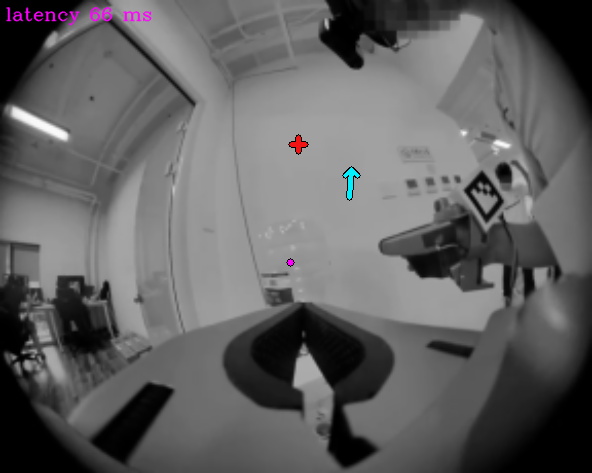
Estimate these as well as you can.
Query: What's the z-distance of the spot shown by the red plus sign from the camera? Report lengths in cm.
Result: Measured from the camera, the spot shown by the red plus sign is 75.0 cm away.
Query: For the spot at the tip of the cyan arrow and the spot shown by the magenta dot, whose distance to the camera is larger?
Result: Between the spot at the tip of the cyan arrow and the spot shown by the magenta dot, the one lying at greater depth is the spot at the tip of the cyan arrow.
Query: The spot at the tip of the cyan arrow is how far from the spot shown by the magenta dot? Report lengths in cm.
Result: The direct distance between the spot shown by the magenta dot and the spot at the tip of the cyan arrow works out to 60.6 cm.
